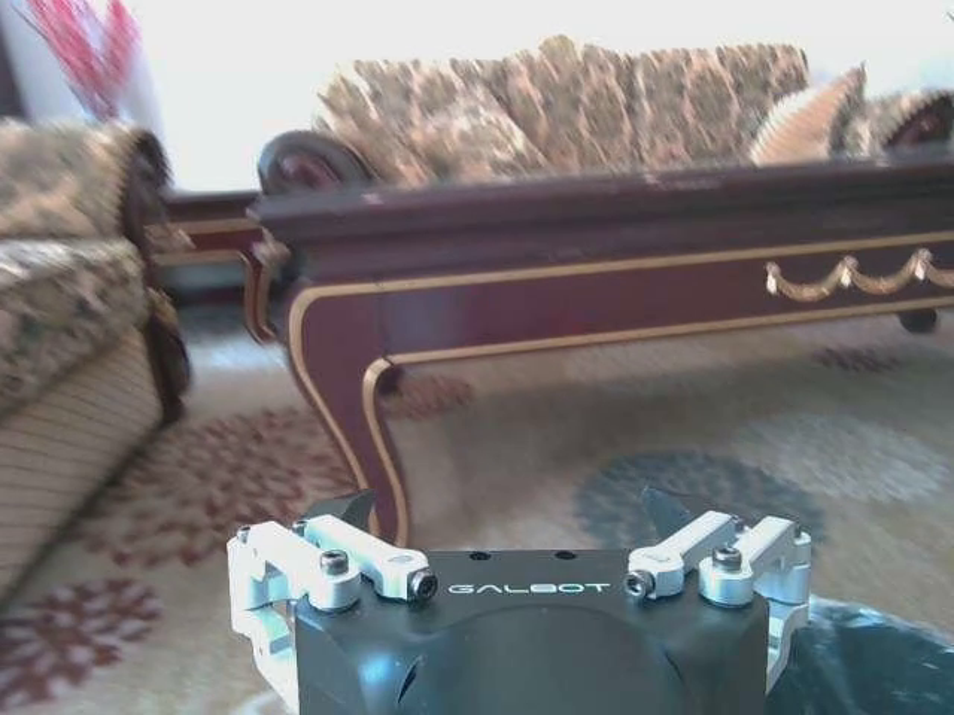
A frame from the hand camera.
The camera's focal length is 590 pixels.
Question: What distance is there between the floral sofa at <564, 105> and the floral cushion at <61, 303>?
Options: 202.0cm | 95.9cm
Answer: 202.0cm

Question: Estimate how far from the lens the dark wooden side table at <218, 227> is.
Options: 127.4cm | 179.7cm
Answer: 179.7cm

